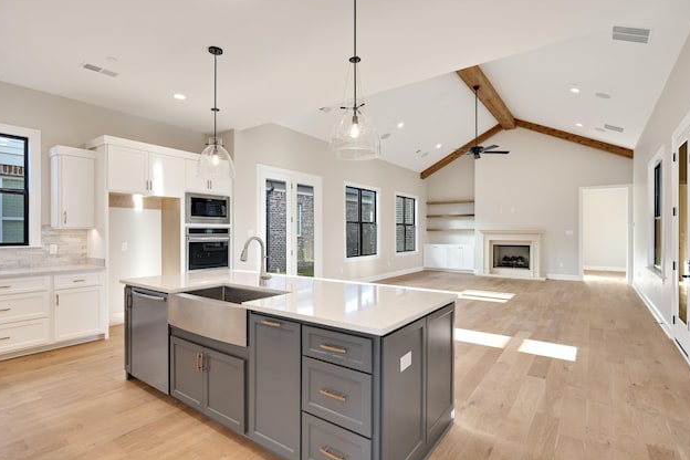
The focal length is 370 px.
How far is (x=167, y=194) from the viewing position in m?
4.77

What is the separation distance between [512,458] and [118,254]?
4.89 m

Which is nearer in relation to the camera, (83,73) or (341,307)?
(341,307)

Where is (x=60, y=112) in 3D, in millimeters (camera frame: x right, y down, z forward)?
(-3359, -1390, 4301)

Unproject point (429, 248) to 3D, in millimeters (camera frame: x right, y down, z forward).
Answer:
(2588, 557, 11245)

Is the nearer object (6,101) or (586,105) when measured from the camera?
(6,101)

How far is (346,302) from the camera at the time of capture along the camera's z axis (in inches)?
82.9

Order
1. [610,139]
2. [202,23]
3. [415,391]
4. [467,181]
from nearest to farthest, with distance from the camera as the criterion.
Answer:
[415,391]
[202,23]
[610,139]
[467,181]

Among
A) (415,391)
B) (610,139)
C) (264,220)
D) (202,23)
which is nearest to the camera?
(415,391)

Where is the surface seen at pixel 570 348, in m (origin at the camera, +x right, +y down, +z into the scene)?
(2.39, 1.26, 3.91)

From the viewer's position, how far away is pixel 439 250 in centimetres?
1111

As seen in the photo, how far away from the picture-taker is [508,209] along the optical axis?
983 cm

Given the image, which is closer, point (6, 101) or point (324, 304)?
point (324, 304)

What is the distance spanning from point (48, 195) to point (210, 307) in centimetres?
336

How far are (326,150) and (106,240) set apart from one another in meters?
4.42

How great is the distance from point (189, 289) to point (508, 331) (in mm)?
3768

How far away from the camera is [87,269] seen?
4.05m

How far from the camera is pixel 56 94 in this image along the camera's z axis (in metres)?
4.25

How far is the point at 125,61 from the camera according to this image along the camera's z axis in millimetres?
3476

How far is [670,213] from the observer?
4245mm

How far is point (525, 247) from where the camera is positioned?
9.75 metres

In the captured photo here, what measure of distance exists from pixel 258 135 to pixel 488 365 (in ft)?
15.4

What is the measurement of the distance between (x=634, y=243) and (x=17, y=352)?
1039 centimetres
